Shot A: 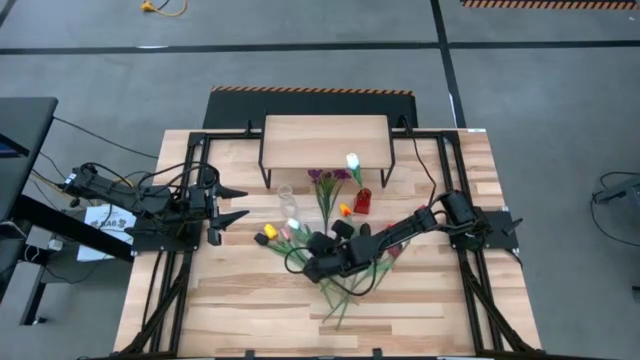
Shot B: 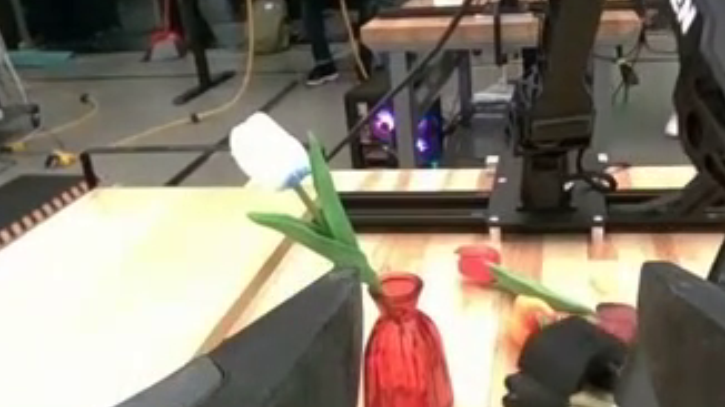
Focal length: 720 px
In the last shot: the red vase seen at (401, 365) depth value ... 48.4 centimeters
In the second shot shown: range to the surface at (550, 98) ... 67.6 centimeters
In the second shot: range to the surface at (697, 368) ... 8.3 centimeters
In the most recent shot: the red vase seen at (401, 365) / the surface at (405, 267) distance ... 24.7 centimeters
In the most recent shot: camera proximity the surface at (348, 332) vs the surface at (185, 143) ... the surface at (348, 332)
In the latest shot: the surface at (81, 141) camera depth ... 400.9 centimeters
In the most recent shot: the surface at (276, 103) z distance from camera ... 428.5 centimeters
